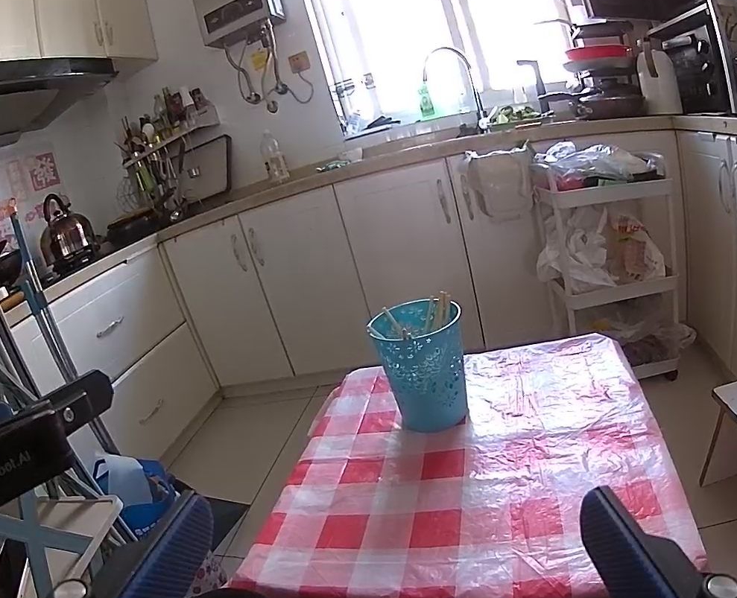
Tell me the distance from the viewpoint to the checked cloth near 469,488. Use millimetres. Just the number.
502
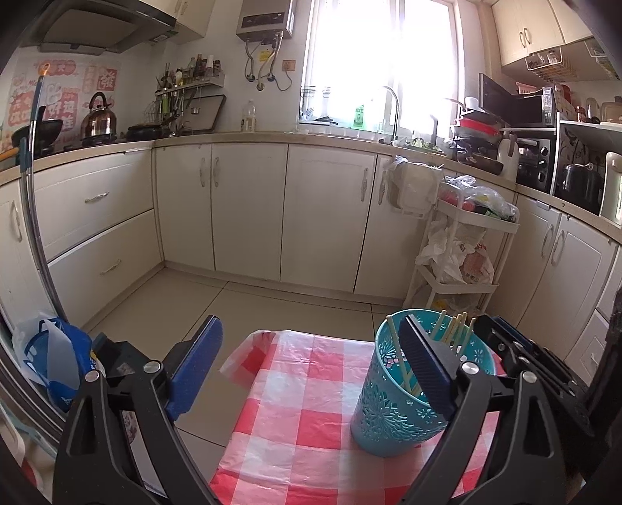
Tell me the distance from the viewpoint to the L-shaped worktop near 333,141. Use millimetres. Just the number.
906
